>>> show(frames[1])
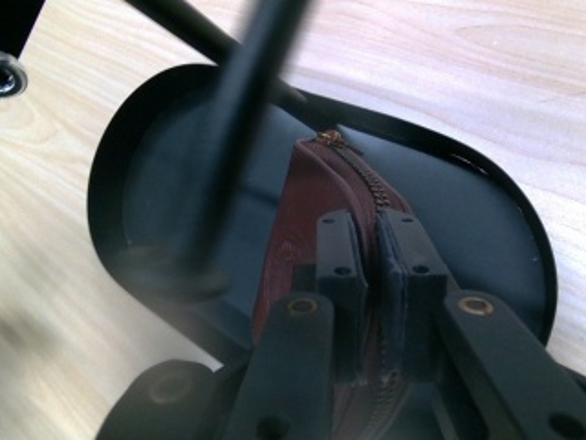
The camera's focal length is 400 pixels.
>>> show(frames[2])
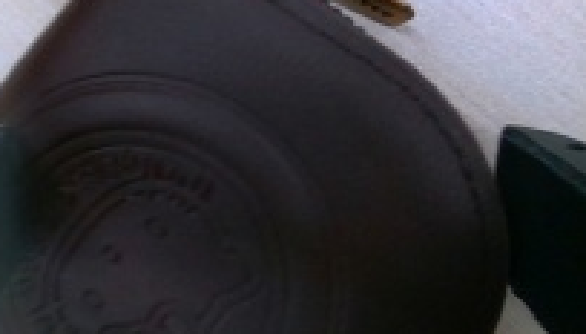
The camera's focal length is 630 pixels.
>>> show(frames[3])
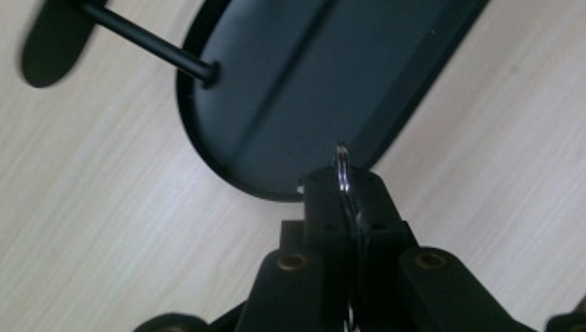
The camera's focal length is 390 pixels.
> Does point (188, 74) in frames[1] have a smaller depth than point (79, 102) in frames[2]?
Nope
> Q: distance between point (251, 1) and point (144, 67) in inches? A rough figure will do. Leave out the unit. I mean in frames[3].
4
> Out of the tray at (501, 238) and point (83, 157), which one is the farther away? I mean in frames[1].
point (83, 157)
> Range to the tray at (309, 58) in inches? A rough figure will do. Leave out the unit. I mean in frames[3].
11
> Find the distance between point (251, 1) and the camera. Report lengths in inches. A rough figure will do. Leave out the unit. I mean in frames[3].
11
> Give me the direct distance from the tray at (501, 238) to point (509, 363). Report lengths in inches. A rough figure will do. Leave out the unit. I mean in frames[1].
6
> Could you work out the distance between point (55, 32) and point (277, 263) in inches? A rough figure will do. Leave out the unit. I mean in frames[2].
2
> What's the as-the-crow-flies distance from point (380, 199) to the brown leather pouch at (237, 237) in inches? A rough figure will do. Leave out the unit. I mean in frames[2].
1
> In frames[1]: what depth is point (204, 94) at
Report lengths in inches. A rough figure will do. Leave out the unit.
11
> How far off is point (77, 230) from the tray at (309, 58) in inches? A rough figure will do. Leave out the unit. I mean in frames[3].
9
